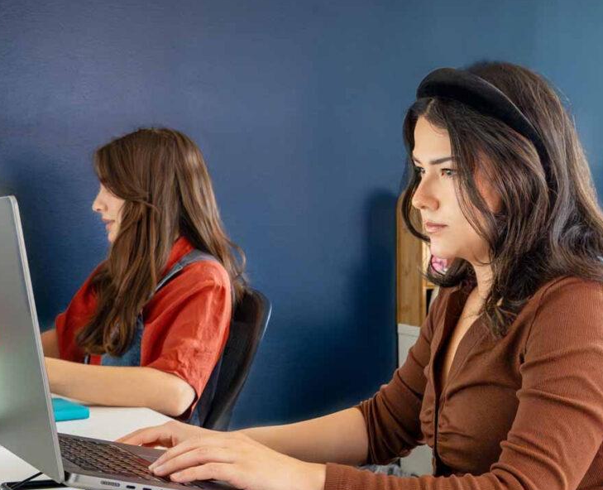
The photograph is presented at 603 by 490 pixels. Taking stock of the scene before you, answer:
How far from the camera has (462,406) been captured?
1112 mm

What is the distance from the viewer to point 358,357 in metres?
3.43

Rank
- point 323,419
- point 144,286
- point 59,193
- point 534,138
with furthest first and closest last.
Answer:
1. point 59,193
2. point 144,286
3. point 323,419
4. point 534,138

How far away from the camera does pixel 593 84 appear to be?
393 centimetres

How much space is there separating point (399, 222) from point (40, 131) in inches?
54.7

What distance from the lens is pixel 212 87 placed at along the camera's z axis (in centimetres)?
311

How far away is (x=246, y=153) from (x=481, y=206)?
7.01 ft

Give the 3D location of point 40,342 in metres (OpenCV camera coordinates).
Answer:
(-0.24, 0.09, 0.80)

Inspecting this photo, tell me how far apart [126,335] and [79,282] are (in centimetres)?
91

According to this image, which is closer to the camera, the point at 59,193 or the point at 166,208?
the point at 166,208

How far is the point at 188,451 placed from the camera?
88 centimetres

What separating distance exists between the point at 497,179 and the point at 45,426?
62 cm

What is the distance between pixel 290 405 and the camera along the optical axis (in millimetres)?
3285

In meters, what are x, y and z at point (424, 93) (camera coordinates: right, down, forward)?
(0.17, -0.20, 1.20)

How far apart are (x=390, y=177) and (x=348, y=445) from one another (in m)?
2.23

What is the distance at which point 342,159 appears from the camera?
3.38m

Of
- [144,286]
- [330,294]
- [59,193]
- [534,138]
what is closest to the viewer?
[534,138]

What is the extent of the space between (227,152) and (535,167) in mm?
2127

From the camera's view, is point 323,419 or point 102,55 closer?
point 323,419

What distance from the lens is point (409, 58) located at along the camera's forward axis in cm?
351

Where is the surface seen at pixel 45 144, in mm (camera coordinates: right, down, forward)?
(-826, -323, 2835)

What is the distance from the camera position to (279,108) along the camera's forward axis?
128 inches

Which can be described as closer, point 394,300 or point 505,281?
point 505,281
